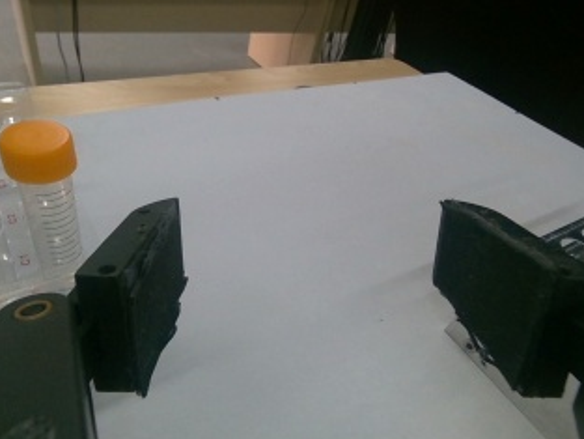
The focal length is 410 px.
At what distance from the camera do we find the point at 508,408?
0.745 feet

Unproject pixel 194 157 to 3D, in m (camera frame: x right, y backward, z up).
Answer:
(-0.082, -0.336, 0.052)

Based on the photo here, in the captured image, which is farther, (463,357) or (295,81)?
(295,81)

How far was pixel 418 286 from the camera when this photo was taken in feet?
0.923

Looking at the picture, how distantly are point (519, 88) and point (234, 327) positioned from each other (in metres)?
1.178

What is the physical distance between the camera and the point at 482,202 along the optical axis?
37.8 centimetres

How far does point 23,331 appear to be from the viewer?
58 millimetres

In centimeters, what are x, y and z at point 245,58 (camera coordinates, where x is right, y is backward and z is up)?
(-26.5, -226.5, 90.2)

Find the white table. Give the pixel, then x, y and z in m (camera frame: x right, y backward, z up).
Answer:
(321, 174), at (0.025, -0.357, 0.039)

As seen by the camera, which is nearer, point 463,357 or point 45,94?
point 463,357

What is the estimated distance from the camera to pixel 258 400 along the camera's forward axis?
0.199 m

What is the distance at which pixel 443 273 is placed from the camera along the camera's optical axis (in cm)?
10.6

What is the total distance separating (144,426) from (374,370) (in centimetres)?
12.2

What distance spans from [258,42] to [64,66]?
3.493ft

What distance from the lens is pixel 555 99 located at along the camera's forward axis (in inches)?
41.29

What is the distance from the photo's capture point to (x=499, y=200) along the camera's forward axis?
387 mm

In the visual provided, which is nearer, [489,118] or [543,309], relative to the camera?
[543,309]

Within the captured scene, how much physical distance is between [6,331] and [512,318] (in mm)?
88
